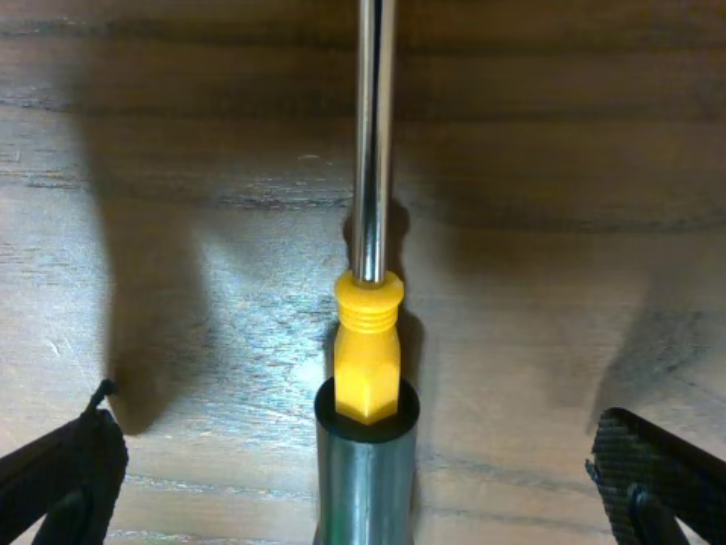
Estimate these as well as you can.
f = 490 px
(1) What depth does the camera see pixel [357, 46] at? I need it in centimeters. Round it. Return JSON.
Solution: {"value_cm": 6}
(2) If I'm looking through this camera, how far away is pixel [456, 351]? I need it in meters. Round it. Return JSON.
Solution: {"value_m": 0.09}
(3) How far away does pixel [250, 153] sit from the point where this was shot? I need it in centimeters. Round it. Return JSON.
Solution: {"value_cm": 7}
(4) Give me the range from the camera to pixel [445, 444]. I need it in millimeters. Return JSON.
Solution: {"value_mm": 104}
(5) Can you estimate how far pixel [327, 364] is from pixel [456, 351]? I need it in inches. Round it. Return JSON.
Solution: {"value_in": 1}
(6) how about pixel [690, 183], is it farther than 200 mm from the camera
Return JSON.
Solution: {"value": false}
